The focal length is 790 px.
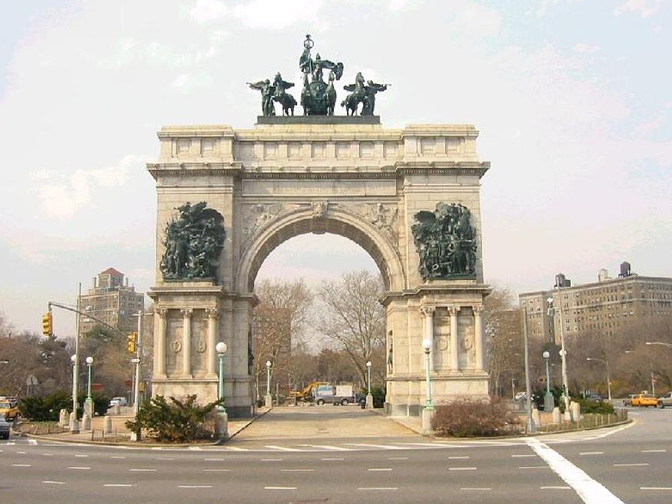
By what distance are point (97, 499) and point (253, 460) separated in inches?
300

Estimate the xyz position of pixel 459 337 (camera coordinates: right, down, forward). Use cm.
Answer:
(595, 409, 3815)

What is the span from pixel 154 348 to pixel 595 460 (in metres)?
24.4

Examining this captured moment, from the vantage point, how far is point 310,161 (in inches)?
1609

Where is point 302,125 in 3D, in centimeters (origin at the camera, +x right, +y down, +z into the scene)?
(-178, -668, 4187)

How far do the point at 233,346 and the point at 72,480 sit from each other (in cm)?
2310

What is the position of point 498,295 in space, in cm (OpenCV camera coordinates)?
(1603, 425, 7818)

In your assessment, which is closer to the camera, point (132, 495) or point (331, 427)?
point (132, 495)

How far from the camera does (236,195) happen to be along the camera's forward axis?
40419 mm

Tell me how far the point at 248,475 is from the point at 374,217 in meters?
24.6

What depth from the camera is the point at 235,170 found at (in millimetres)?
39700

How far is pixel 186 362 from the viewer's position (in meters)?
37.7

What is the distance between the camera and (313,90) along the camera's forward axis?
4349 centimetres

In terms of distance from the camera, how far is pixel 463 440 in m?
27.1

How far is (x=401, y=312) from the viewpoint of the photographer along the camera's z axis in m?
40.0

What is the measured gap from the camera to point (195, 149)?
1593 inches

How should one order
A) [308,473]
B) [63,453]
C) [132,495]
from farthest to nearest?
[63,453] → [308,473] → [132,495]

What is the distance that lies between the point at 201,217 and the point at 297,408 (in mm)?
25948

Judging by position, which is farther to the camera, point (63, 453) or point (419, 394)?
point (419, 394)

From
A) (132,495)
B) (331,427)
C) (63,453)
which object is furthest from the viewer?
(331,427)

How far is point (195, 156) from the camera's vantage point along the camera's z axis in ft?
132

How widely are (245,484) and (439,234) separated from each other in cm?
2474

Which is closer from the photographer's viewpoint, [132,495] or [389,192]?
[132,495]
